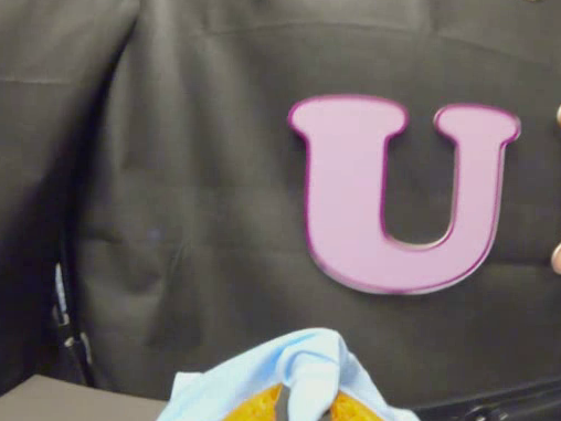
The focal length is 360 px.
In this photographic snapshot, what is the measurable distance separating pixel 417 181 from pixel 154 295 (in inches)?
17.01

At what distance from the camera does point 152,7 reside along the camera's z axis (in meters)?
0.50

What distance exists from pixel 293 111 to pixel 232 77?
11.0 cm

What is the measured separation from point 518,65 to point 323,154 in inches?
14.64

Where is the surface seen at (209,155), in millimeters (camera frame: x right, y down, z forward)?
(-101, -90, 500)

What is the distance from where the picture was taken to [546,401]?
10.56 inches

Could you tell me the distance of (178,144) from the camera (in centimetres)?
50.1

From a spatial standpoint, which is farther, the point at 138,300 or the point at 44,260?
the point at 138,300

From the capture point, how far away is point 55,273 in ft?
1.63

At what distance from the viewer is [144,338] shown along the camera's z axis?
1.715 feet

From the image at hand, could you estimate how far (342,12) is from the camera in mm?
476

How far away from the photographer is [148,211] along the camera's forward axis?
511mm

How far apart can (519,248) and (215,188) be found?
460mm

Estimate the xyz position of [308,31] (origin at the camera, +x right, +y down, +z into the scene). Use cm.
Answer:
(3.4, -30.9, 48.1)

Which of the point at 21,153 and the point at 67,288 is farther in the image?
the point at 67,288

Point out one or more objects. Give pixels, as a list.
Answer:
- light blue cloth [245, 390]

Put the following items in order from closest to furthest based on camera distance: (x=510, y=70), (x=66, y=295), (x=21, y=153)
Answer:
1. (x=21, y=153)
2. (x=510, y=70)
3. (x=66, y=295)

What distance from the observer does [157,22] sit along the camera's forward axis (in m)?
0.50
